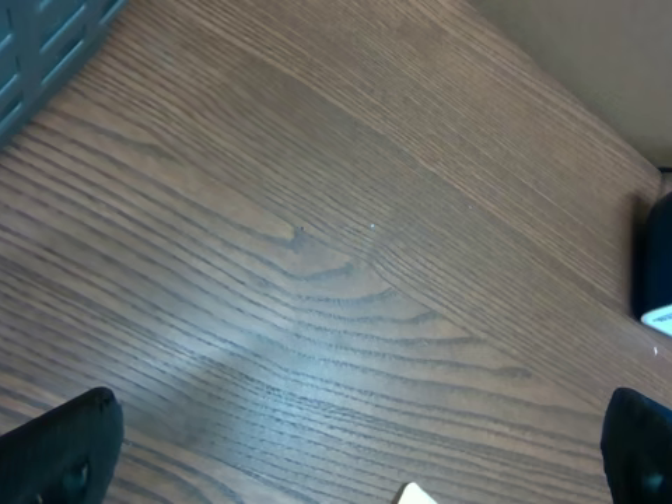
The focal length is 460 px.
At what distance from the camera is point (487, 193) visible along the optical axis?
32.6cm

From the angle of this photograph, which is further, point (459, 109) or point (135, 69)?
point (459, 109)

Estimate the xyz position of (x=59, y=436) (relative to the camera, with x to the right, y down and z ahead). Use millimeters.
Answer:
(-44, 30, 74)

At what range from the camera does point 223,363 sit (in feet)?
0.734

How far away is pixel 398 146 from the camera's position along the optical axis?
11.91 inches

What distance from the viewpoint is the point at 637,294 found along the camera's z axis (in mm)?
370

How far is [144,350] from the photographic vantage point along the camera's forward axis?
8.30 inches

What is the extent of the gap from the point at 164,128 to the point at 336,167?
0.098 meters

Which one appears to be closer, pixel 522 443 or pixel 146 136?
pixel 146 136

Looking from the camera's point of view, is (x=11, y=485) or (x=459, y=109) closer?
(x=11, y=485)

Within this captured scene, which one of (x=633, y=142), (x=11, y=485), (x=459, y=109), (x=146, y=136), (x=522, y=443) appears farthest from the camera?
(x=633, y=142)

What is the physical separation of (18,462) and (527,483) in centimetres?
29.5

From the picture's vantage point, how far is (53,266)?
0.670 feet

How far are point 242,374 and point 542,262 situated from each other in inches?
9.16

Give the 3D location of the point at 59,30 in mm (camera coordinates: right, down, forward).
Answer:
(-95, -77, 160)

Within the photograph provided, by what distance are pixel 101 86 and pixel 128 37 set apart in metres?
0.034

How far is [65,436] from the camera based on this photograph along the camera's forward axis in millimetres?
76

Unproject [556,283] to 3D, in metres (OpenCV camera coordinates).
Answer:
(0.165, 0.024, 0.333)

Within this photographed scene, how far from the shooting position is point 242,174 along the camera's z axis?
0.827 ft

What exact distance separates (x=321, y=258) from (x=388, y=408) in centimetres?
9.2

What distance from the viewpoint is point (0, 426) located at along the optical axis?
184mm

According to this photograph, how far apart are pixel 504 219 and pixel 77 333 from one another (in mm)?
273

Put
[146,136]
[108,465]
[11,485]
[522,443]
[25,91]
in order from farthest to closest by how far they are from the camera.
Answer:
[522,443] → [146,136] → [25,91] → [108,465] → [11,485]
